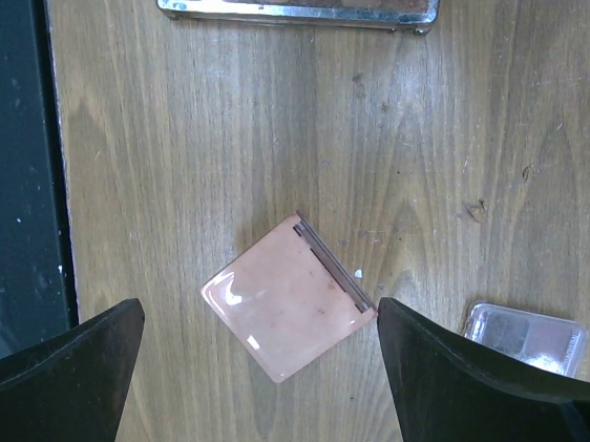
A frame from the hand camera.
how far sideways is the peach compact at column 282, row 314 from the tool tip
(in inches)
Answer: 0.4 to the right
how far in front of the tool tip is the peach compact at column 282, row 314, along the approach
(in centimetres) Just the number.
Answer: 3.2
